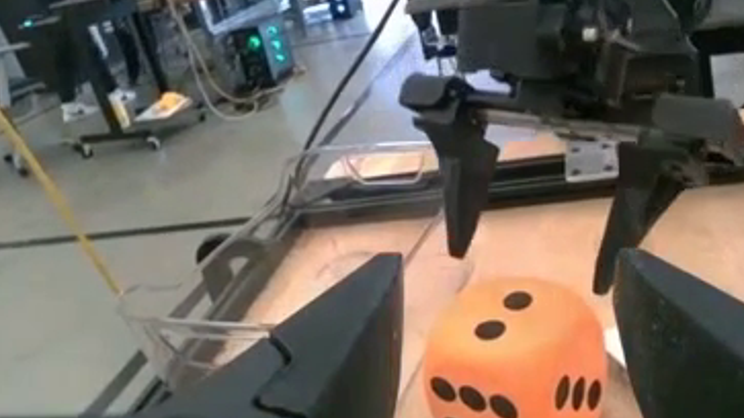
### To point my fingers straight at the die located at (513, 371), up or down in my image?
A: up B: down
B

### Looking down the gripper's axis, how far ahead of the tips is the die located at (513, 371)?
A: 11 centimetres B: 18 centimetres
B

